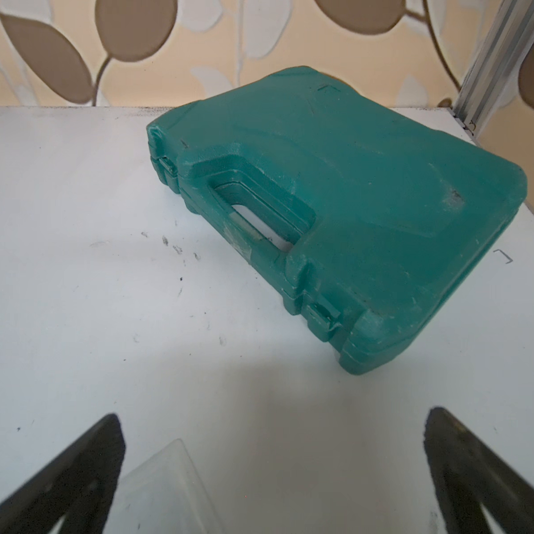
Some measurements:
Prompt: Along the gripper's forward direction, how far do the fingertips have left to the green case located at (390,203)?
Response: 122 millimeters from the fingertips.

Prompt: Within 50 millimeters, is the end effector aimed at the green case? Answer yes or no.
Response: No

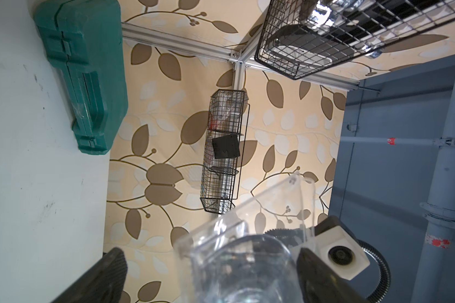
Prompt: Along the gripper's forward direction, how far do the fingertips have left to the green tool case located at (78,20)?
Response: 227 millimeters from the fingertips.

